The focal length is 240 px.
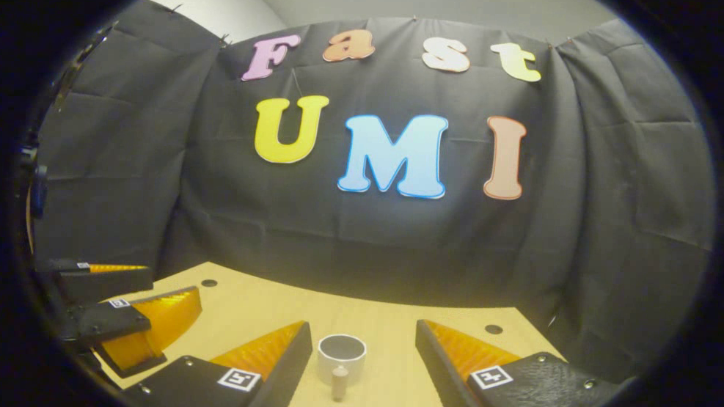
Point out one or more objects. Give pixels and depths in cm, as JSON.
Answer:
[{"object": "white cylindrical cup", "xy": [341, 355], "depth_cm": 32.0}]

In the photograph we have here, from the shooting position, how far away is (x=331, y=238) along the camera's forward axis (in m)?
0.766

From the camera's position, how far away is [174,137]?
2.513ft

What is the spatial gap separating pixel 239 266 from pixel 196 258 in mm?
214

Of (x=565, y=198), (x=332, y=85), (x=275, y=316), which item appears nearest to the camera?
(x=275, y=316)

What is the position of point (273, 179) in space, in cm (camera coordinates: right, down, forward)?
(-32.4, -10.3, 82.5)

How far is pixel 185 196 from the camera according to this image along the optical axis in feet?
2.754

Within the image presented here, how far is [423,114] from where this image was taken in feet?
2.369

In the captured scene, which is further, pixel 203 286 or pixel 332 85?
pixel 332 85

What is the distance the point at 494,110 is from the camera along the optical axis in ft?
2.187

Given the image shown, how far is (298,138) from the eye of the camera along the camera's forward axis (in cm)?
82.9

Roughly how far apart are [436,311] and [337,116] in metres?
0.791

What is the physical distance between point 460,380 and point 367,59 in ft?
3.406

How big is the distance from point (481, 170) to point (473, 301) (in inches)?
19.29

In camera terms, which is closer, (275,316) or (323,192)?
(275,316)

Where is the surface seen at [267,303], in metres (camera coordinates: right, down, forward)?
(-0.251, 0.294, 0.533)

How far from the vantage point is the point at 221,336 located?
0.351 m

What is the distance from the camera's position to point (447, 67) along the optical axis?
2.360 feet
